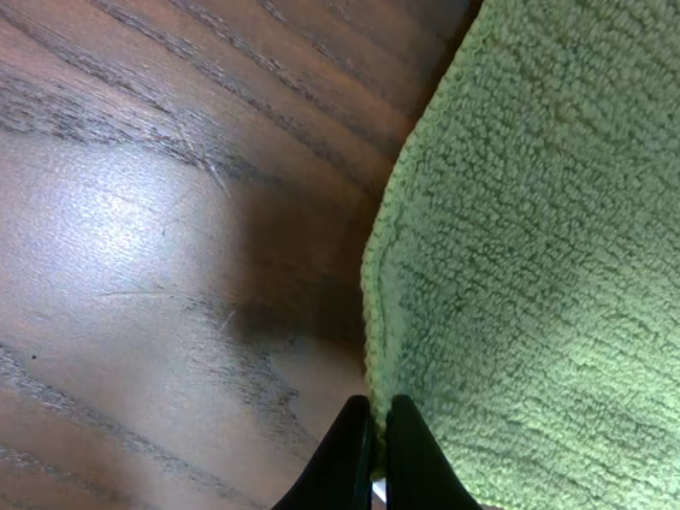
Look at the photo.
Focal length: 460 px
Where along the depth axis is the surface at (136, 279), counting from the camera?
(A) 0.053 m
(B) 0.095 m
B
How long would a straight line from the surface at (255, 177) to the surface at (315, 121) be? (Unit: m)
0.016 m
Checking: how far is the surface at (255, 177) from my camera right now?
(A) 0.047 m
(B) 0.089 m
B
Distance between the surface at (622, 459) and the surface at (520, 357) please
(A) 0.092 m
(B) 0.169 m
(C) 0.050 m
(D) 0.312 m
C
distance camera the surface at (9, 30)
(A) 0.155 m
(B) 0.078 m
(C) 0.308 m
B
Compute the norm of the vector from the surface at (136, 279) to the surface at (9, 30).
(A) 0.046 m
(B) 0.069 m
A
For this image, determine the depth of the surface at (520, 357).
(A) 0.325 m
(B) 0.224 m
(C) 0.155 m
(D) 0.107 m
D
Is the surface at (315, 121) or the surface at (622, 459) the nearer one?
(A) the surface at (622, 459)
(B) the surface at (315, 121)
B
